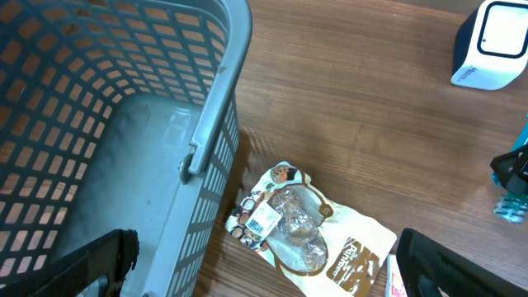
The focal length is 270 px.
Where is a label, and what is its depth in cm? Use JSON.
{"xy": [265, 218], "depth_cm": 41.8}
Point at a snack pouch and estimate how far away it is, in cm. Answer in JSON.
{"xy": [325, 244], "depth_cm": 40.1}
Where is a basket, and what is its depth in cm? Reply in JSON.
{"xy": [109, 167], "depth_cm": 45.9}
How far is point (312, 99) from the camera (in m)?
0.497
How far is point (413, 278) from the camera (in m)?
0.085
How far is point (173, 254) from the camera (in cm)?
17.0
